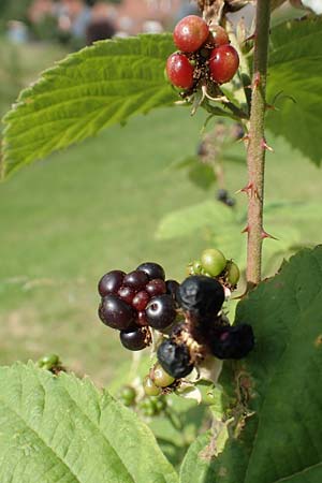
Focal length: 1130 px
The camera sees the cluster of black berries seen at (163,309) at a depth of 13.9 cm.
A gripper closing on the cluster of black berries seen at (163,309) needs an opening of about 1.9 cm.
